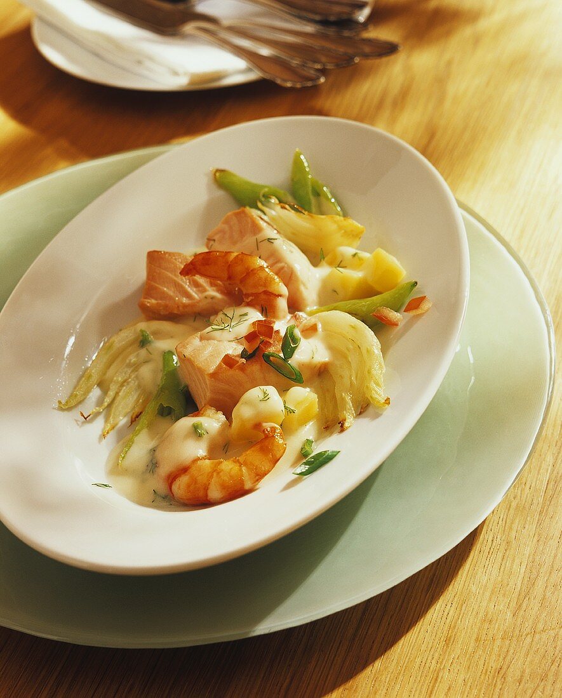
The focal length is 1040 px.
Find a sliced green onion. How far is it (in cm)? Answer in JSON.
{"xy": [315, 462], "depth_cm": 45.2}
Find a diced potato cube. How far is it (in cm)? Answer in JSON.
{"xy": [256, 412], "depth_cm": 47.3}
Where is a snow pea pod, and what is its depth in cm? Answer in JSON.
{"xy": [161, 400], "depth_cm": 51.7}
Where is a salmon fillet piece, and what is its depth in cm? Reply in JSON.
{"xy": [223, 374], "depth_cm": 49.4}
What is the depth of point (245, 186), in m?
0.60
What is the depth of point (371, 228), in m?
0.57
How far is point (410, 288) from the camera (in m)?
0.51
